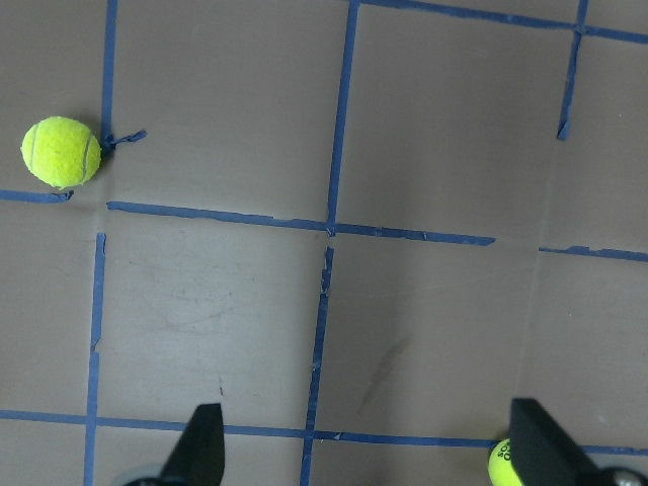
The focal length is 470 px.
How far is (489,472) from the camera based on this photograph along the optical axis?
21.17 inches

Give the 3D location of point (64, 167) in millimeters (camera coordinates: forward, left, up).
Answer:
(427, 241, 68)

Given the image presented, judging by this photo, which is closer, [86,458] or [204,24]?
[204,24]

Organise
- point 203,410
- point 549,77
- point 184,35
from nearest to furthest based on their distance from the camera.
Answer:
point 203,410, point 184,35, point 549,77

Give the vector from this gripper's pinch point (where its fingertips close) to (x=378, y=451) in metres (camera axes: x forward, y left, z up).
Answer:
(0.384, -0.046, -0.185)

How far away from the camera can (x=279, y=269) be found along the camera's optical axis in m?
0.510

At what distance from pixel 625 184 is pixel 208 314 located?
488 mm

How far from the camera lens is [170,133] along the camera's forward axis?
48.4 cm

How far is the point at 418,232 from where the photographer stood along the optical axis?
0.516 m

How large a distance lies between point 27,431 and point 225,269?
0.283 m

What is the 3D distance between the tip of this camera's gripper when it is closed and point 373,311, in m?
0.365

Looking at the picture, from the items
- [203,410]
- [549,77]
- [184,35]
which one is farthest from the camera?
[549,77]

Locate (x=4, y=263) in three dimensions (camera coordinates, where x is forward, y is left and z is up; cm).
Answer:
(48.8, 33.9, -2.3)

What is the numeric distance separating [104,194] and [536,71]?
0.476 metres

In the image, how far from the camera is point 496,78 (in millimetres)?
501

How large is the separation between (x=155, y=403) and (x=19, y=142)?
30.9cm

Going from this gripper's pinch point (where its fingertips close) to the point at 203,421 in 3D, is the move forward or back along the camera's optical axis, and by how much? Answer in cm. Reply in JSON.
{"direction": "back", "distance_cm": 2.8}

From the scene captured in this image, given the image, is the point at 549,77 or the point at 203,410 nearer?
the point at 203,410

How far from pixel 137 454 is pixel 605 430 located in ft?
1.809

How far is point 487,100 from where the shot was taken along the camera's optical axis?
504 millimetres

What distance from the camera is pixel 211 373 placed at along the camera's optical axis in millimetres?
518

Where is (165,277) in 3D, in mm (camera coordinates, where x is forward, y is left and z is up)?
(502, 175, -38)

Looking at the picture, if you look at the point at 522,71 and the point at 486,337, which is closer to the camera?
the point at 522,71

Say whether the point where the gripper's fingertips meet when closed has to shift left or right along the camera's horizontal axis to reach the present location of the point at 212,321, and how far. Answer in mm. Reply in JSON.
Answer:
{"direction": "left", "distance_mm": 139}

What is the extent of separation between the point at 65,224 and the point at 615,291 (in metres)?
0.613

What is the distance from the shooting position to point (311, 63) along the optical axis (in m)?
0.485

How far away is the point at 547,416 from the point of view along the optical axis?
13.1cm
